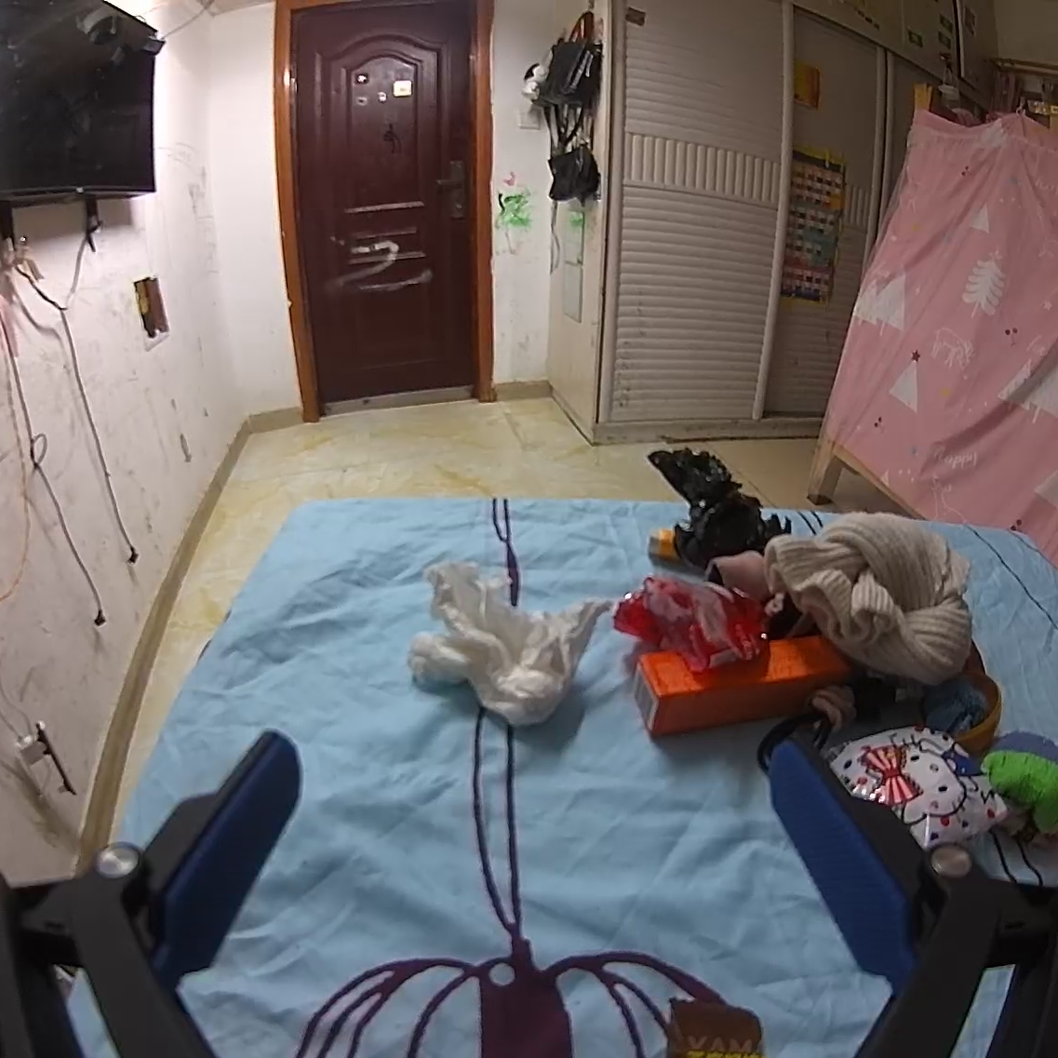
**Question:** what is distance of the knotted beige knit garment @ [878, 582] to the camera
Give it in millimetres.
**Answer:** 204 mm

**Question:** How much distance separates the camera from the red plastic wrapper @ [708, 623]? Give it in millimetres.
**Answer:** 204 mm

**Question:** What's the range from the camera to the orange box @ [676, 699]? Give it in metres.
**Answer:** 0.206 m

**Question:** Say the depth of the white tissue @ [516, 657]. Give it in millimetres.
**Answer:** 227 mm

